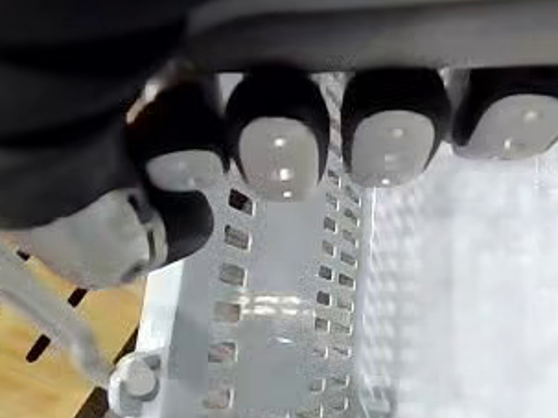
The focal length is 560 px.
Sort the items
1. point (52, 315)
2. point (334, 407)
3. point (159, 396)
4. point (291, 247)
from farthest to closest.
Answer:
1. point (334, 407)
2. point (291, 247)
3. point (159, 396)
4. point (52, 315)

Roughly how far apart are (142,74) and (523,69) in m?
0.051

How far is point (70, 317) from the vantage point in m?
0.153

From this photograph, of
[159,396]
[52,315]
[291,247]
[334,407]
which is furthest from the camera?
[334,407]

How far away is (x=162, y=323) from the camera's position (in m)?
0.184

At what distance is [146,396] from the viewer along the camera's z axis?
17.7cm

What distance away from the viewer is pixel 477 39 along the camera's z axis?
2.84 inches

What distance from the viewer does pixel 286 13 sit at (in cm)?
7.8

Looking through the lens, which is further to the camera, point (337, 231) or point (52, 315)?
point (337, 231)

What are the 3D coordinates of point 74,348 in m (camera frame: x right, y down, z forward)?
(-0.059, 0.041, 0.164)

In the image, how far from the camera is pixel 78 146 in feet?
0.232

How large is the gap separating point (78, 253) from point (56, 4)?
0.048m

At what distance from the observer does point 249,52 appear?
0.084 meters

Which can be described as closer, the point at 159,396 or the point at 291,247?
the point at 159,396

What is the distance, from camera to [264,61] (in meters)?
0.084

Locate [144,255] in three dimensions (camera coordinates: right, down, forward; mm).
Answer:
(-24, 8, 99)

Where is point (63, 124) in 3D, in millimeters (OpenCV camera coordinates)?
(-25, -10, 66)

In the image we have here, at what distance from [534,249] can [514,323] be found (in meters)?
0.044

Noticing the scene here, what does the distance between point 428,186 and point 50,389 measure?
1.887 feet

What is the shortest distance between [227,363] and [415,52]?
16.7 centimetres

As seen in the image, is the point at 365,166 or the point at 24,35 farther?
the point at 365,166

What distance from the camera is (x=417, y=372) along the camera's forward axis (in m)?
0.332

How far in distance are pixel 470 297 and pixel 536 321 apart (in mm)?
37
